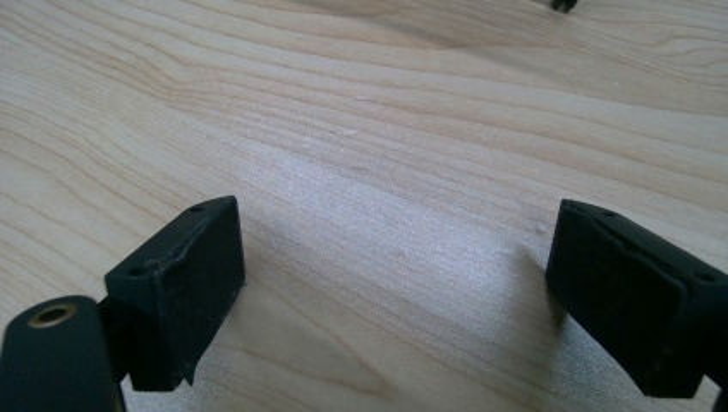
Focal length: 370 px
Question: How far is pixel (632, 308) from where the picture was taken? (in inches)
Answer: 2.6 in.

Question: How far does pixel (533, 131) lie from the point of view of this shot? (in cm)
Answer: Roughly 12.2 cm from the viewpoint.

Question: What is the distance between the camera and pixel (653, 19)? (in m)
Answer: About 0.147 m from the camera.

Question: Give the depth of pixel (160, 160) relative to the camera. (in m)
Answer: Its depth is about 0.117 m.

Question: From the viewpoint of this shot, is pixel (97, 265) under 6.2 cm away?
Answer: no

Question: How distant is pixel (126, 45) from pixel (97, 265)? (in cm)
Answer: Somewhere around 8.8 cm.

